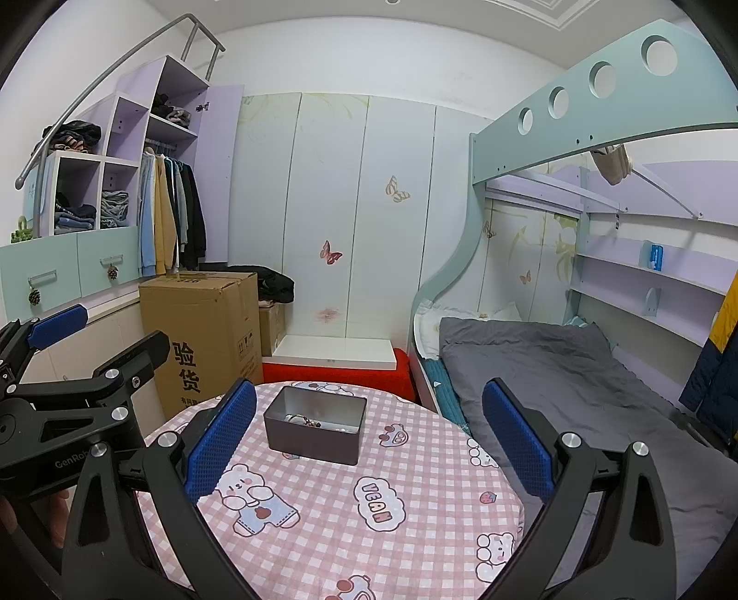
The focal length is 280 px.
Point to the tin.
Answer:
[316,427]

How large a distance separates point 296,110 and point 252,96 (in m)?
0.324

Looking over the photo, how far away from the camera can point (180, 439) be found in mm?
65

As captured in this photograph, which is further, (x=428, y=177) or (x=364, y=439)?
(x=428, y=177)

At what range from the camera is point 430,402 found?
1.123 meters

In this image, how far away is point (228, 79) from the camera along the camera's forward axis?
124.0 centimetres

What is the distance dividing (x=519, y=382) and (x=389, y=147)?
1.342m

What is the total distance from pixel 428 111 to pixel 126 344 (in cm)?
189.5

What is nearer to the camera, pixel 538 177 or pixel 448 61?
pixel 538 177

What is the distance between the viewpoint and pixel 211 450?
7.3 cm

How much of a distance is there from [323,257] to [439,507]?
1413mm

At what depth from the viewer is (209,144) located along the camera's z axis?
128.8cm

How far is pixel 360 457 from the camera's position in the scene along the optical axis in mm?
390

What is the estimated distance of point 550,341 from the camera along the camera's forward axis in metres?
1.269

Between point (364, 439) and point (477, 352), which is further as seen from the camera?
point (477, 352)

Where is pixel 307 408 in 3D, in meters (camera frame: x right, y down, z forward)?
(-0.103, 0.185, 0.460)

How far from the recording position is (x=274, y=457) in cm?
36.7

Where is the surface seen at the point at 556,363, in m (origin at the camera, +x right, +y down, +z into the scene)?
(0.881, 0.292, 1.100)
